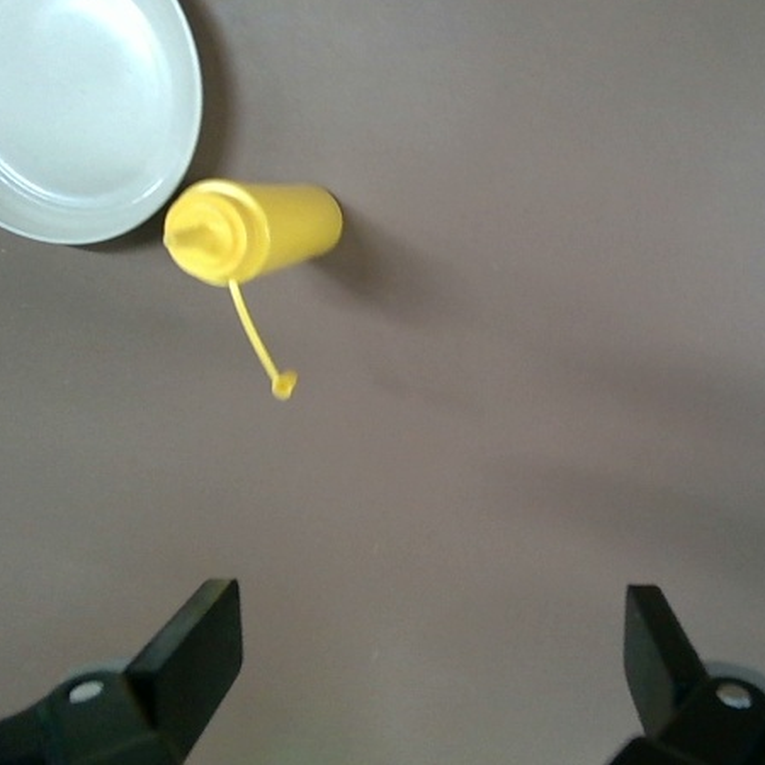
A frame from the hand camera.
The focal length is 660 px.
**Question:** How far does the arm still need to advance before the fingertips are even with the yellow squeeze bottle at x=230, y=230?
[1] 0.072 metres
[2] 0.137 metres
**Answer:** [2] 0.137 metres

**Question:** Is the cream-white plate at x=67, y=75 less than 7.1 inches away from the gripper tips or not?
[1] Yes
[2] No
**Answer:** [2] No

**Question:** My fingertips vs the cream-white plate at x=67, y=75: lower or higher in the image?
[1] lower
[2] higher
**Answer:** [1] lower

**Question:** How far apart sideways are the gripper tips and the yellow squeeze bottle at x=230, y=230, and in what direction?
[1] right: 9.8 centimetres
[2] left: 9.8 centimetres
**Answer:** [2] left: 9.8 centimetres

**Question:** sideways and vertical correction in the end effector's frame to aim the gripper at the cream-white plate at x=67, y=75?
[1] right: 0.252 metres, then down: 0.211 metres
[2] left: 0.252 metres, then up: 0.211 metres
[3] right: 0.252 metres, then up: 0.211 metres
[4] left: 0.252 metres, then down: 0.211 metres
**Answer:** [2] left: 0.252 metres, then up: 0.211 metres

